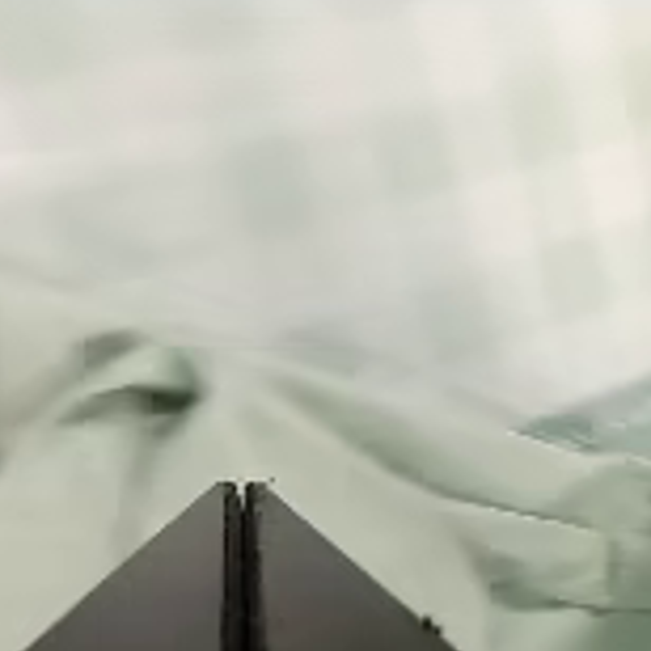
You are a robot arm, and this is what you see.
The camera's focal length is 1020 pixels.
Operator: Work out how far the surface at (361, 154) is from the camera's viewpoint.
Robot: About 0.455 m.
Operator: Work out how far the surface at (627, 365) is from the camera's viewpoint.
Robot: About 0.542 m.
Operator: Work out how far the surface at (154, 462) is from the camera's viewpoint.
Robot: About 0.411 m.
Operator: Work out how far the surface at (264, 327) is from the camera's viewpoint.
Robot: About 0.434 m.
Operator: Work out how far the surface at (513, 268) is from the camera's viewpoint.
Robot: About 0.501 m.
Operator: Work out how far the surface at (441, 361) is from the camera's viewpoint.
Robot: About 0.482 m.
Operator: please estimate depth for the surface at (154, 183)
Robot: About 0.407 m.
